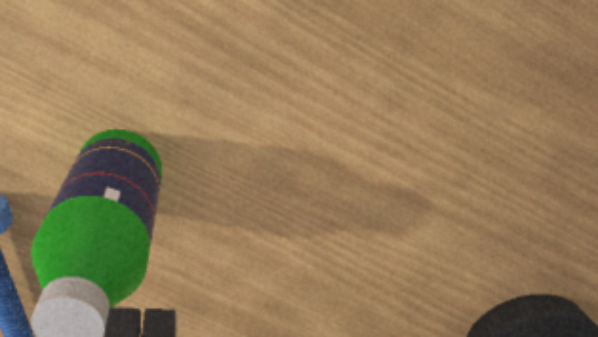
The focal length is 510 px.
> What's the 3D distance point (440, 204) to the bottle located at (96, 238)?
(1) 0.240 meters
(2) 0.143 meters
1
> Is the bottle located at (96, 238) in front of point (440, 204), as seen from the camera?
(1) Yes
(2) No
1
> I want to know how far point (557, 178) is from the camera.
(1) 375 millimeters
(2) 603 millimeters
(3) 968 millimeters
1
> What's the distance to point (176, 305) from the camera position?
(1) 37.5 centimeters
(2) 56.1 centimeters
1
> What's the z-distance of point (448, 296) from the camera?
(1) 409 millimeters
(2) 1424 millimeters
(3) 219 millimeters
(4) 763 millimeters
1
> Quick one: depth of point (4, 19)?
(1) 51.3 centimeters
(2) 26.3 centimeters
2
